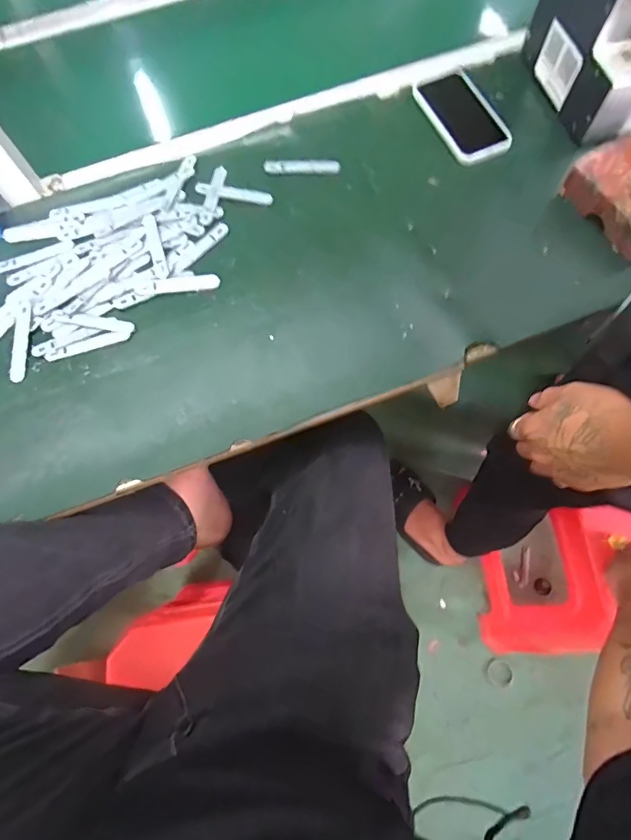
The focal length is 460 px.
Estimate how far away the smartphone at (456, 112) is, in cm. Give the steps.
Edges: (435, 79), (491, 158)
Physical span parallel to the image plane ~ 12.6 cm
Apparent span = sqrt((491 - 435)**2 + (158 - 79)**2) = 97 px
Distance from the camera = focal length * physical span / apparent span = 460 * 12.6 / 97 = 59.8 cm
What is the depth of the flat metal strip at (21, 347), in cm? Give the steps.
Edges: (25, 302), (16, 383)
Physical span parallel to the image plane ~ 9.1 cm
Apparent span = sqrt((25 - 16)**2 + (383 - 302)**2) = 81 px
Distance from the camera = focal length * physical span / apparent span = 460 * 9.1 / 81 = 51.7 cm
